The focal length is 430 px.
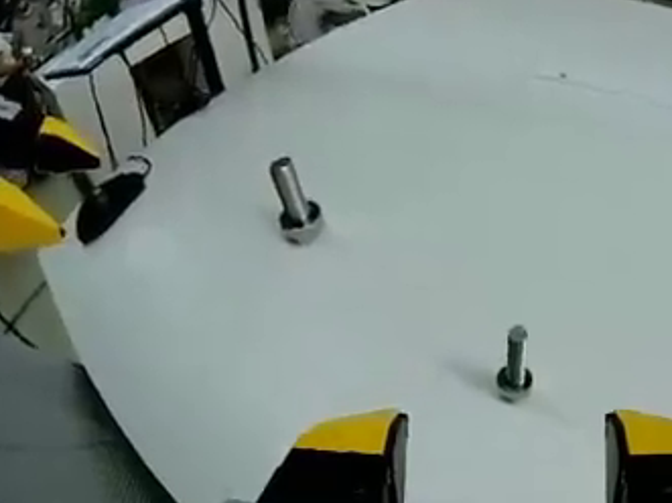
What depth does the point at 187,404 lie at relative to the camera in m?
0.27

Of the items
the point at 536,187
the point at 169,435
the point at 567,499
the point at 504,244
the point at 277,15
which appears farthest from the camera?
the point at 277,15

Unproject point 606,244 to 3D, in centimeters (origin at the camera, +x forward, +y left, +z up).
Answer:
(26.2, -19.0, 0.4)

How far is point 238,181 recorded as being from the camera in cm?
44.8

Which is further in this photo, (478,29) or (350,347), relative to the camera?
(478,29)

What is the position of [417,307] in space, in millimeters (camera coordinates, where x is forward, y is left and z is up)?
(276, -52, -36)

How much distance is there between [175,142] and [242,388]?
0.42 metres

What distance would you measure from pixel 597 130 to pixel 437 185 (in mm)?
183

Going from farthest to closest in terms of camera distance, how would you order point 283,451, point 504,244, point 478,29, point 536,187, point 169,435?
point 478,29
point 536,187
point 504,244
point 169,435
point 283,451

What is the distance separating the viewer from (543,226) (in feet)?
0.96

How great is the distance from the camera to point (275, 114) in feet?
1.79

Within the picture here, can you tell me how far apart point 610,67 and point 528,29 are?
0.676ft

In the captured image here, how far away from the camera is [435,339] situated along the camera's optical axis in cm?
25.4

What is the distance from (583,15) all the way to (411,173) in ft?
2.00

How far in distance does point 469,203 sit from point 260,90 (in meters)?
0.43

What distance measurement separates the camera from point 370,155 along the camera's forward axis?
1.373 ft

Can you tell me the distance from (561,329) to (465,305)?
0.06 m

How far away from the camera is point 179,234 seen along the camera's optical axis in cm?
41.2

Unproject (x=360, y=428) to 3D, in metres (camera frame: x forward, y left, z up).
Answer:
(0.099, -0.003, -0.043)

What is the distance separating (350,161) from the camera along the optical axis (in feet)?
1.38

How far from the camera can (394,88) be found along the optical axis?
1.706 ft

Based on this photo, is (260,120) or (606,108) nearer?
(606,108)

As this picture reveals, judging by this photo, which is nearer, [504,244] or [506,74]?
[504,244]
